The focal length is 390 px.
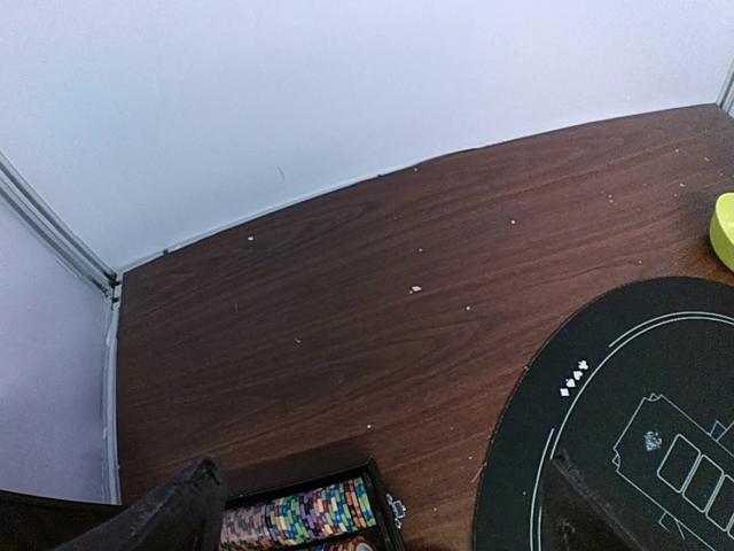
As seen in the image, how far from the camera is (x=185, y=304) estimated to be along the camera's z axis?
415 mm

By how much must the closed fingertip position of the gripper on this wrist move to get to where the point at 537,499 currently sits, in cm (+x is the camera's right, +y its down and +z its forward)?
(12.7, 11.8, 16.6)

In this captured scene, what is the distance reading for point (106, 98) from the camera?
300 mm

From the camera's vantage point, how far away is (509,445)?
287mm

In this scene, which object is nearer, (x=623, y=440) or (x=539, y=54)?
(x=623, y=440)

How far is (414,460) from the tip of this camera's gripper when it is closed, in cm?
22.3

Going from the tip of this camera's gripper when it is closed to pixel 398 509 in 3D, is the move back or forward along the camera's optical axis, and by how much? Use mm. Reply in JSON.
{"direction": "forward", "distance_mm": 157}

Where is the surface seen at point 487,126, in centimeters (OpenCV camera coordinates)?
(14.8, -21.6, 47.6)

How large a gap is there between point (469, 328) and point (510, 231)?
0.423 ft

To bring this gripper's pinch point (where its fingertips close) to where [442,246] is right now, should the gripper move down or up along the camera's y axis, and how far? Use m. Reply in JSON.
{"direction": "up", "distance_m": 0.096}

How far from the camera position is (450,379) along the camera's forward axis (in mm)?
329

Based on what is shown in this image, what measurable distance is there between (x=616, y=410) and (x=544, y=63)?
0.418 m

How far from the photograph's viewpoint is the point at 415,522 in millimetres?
267

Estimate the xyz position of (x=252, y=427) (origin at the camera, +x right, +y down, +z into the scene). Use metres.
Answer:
(-0.115, 0.129, 0.328)

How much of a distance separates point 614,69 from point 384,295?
1.563 feet

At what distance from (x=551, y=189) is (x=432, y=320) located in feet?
0.753

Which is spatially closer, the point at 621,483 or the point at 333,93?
the point at 621,483

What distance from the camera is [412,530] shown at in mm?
264

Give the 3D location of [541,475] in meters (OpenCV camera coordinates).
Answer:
(0.133, 0.153, 0.269)

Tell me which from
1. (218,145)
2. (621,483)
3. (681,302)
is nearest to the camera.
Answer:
(621,483)

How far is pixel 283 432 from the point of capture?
32.2cm

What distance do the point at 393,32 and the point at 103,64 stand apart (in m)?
0.303

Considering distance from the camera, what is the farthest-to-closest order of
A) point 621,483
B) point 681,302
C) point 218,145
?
point 218,145 > point 681,302 > point 621,483

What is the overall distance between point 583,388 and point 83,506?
42.9 centimetres

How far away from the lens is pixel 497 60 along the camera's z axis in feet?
1.307

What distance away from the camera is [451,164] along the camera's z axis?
0.473m

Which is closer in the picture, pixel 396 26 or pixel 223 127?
pixel 396 26
